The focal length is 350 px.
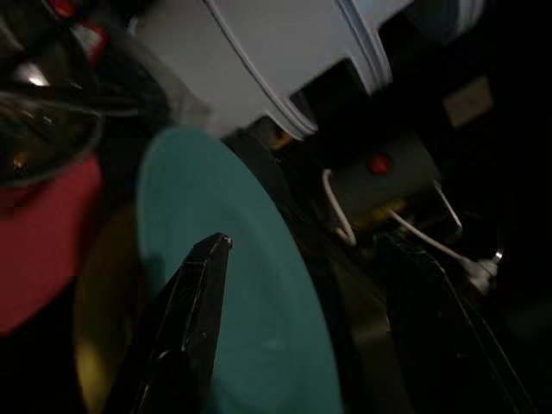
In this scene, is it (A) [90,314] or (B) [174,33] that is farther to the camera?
(B) [174,33]

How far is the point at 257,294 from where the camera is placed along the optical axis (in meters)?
0.261

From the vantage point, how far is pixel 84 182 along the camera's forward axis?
196 mm

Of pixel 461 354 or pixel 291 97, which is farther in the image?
pixel 291 97

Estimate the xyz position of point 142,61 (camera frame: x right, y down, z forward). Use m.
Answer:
(-0.123, -0.129, 0.315)

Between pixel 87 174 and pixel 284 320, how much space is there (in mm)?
172

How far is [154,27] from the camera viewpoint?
0.360 meters

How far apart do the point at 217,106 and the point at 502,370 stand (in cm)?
34.8

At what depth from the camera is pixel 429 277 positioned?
0.267 ft

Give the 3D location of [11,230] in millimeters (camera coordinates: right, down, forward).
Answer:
(-119, 12, 154)

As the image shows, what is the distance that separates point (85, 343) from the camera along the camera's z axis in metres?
0.149

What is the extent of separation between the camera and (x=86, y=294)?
159 millimetres

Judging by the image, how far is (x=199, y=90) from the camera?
359 mm

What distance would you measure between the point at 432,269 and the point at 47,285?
0.160 metres

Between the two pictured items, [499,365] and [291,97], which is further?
[291,97]

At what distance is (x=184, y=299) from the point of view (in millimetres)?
76

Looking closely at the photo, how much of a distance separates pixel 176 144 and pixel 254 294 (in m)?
0.125

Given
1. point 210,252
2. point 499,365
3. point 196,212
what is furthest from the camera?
point 196,212

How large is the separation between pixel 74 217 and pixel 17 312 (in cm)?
5.6

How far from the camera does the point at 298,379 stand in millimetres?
238

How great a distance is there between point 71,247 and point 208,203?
90 mm

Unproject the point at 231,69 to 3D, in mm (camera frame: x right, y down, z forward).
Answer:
(-46, -133, 345)

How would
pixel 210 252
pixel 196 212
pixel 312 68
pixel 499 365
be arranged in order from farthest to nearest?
pixel 312 68, pixel 196 212, pixel 210 252, pixel 499 365
